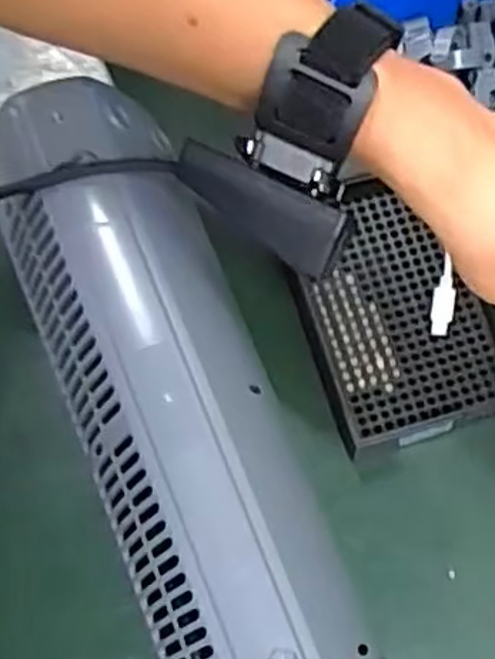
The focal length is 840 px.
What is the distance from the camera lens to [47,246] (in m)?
0.375

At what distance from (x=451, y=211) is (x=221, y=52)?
0.097 metres

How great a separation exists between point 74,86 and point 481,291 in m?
0.197

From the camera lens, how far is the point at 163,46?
31.9cm

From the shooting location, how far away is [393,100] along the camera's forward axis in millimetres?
304

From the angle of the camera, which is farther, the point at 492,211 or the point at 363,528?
the point at 363,528

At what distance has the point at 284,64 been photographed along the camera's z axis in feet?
0.993

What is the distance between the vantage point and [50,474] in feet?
1.337

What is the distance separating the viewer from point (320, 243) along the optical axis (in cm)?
33.3

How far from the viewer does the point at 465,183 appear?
0.305m

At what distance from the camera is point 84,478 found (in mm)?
404

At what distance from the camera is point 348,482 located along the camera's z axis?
0.401 m

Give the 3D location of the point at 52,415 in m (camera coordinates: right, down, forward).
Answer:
(-0.092, 0.043, 0.416)

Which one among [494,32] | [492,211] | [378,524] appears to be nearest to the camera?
[492,211]

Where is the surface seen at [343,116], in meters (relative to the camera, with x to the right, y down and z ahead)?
(0.034, -0.072, 0.299)

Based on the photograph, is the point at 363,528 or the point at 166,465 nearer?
the point at 166,465

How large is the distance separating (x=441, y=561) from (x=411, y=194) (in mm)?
176

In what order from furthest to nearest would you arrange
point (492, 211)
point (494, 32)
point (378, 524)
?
1. point (494, 32)
2. point (378, 524)
3. point (492, 211)

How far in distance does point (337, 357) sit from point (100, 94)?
155 millimetres

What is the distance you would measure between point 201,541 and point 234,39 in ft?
0.586

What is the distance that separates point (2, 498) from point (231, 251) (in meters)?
0.161

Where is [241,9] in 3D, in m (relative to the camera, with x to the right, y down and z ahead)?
(0.000, -0.106, 0.303)
